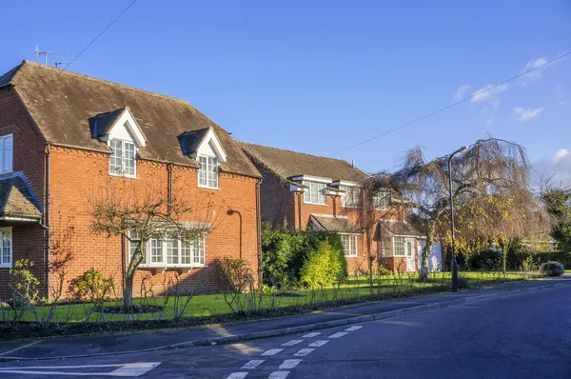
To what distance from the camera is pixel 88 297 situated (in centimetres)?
1955

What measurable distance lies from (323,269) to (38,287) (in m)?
12.9

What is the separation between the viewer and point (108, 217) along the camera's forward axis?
15.2 m

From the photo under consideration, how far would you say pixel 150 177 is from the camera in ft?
74.1

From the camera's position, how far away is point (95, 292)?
19453mm

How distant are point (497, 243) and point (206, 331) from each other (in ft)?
67.7

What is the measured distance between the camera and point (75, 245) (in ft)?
64.6

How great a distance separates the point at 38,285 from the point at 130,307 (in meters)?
5.01

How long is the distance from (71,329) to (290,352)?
5504 mm

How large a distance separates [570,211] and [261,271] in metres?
32.8

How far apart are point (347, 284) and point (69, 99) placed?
15.5 meters

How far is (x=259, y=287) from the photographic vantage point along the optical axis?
2609 cm

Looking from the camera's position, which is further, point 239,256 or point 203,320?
point 239,256

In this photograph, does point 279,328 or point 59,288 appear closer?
point 279,328

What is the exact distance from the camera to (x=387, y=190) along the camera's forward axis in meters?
28.9

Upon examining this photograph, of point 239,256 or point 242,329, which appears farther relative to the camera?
point 239,256

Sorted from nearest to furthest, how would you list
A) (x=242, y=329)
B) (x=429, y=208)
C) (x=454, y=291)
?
1. (x=242, y=329)
2. (x=454, y=291)
3. (x=429, y=208)

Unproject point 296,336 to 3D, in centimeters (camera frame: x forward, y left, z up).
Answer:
(1266, -24, -324)

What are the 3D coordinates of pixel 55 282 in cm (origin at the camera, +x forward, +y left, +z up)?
(1894, 759, -306)

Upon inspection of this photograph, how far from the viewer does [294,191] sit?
34.8 metres

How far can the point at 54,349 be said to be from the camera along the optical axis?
11109mm

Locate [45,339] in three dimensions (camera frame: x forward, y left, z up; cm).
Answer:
(1212, 508, -317)

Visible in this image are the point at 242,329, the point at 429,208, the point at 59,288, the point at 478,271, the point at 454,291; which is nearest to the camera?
the point at 242,329
